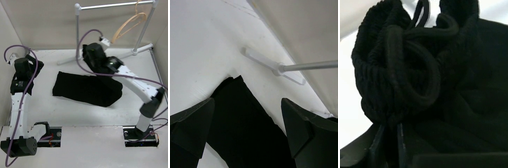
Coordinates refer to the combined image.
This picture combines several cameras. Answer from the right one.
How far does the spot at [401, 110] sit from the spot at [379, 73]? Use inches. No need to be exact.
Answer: Estimated: 1 inch.
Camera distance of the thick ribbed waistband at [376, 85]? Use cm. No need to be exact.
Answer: Estimated at 11 centimetres.
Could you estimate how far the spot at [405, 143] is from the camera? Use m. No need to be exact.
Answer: Approximately 0.09 metres.
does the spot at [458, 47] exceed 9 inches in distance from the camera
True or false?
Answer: false
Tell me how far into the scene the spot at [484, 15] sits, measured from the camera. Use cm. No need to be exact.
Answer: The spot at [484, 15] sits about 46 centimetres away.
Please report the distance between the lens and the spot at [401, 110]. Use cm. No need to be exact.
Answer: Looks like 12 centimetres.
